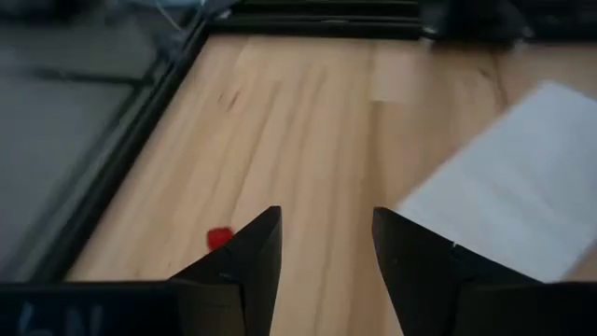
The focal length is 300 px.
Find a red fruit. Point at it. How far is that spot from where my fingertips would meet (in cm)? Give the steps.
Where the fingertips would meet: at (328, 223), depth ≈ 11.0 cm
Red fruit: at (220, 233), depth ≈ 26.0 cm
Ahead = object depth − fingertip depth = 26.0 − 11.0 = 15.0 cm
Right of the fingertips ≈ -7.9 cm
Down from the fingertips ≈ 3.5 cm
Total distance = √(ahead² + right² + down²) = √(15.0² + (-7.9)² + 3.5²) = 17.3 cm
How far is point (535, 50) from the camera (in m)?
0.36
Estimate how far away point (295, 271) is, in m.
0.25
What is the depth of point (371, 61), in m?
0.39
